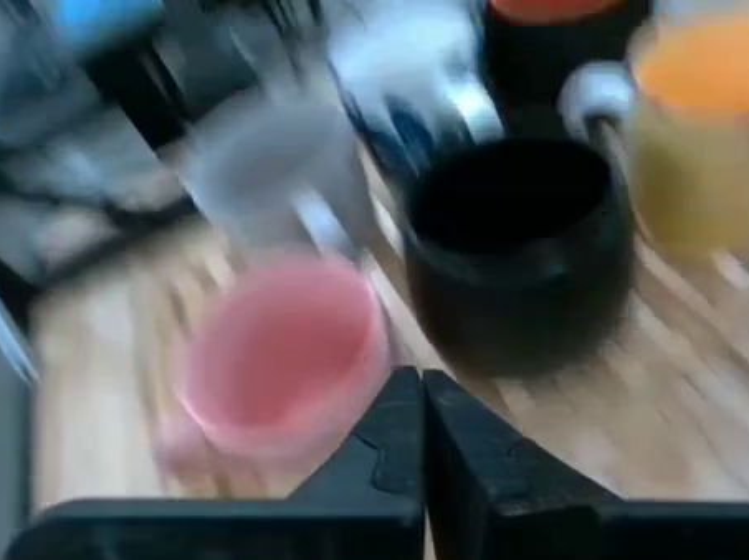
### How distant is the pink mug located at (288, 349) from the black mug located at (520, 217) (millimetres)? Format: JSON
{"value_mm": 134}

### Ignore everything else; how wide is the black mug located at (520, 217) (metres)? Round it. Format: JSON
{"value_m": 0.09}

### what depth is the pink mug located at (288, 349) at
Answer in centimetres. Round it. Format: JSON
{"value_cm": 26}

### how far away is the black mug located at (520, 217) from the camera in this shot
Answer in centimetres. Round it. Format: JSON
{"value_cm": 27}

